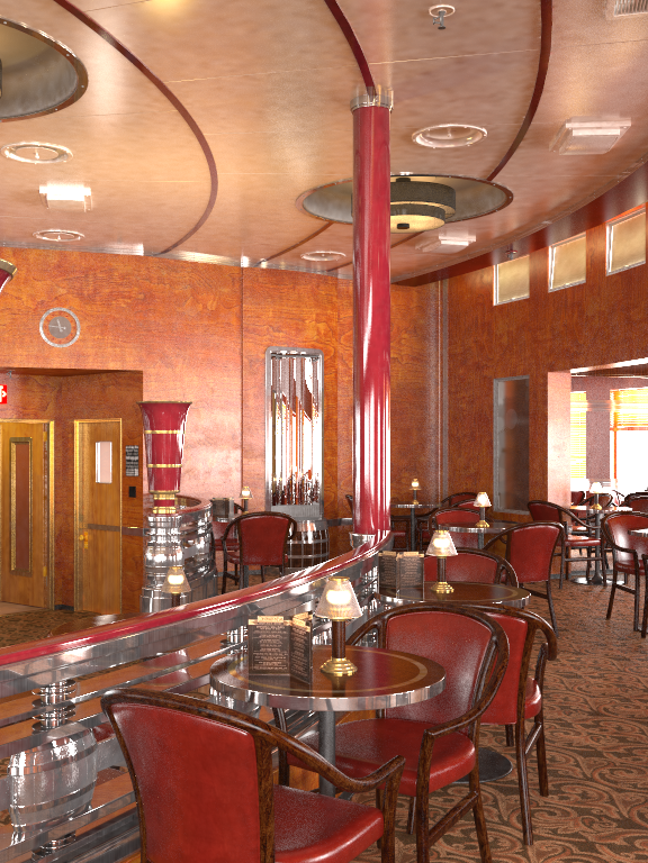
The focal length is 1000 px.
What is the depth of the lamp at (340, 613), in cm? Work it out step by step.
Edges: (342, 576), (332, 675)
Physical span ≈ 26.9 cm
Span in the image = √((342 - 332)² + (675 - 576)²) = 100 px
Distance = focal length × physical span / span in the image = 1000 × 26.9 / 100 = 269.0 cm
